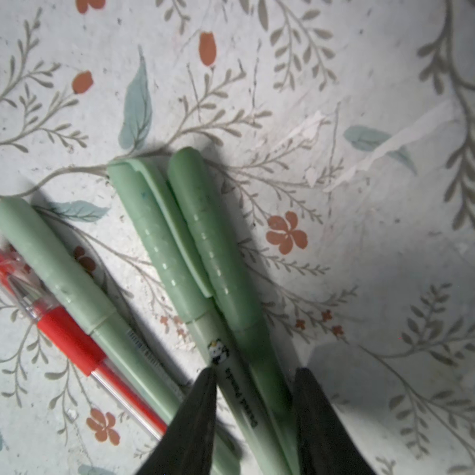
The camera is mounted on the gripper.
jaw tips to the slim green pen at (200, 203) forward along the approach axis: 1.6cm
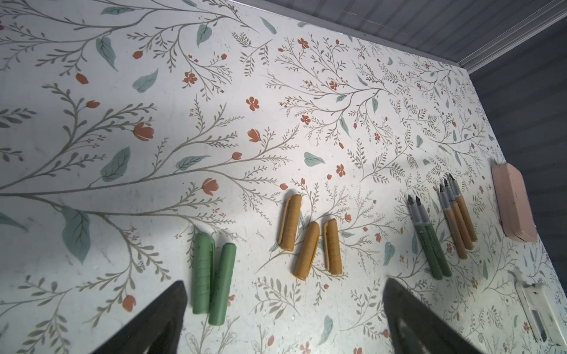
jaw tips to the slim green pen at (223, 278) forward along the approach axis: 5.0cm
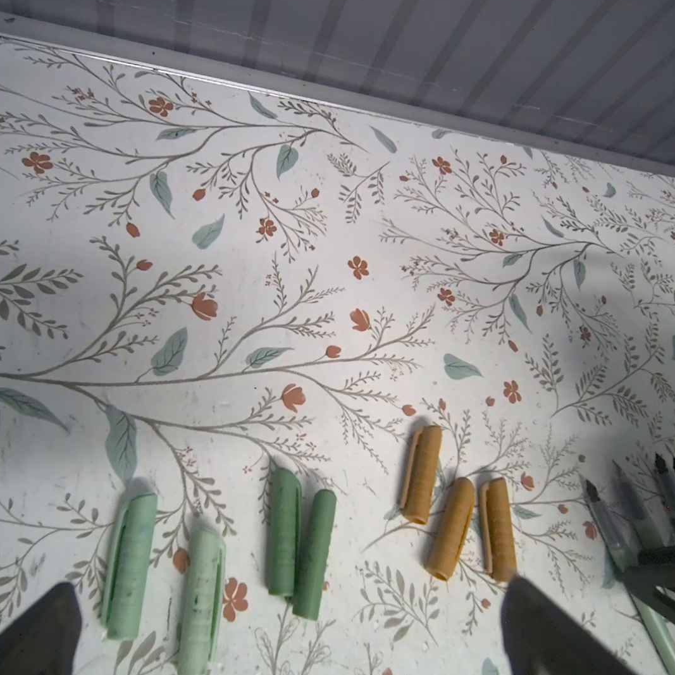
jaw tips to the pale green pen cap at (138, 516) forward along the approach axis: 8.5cm
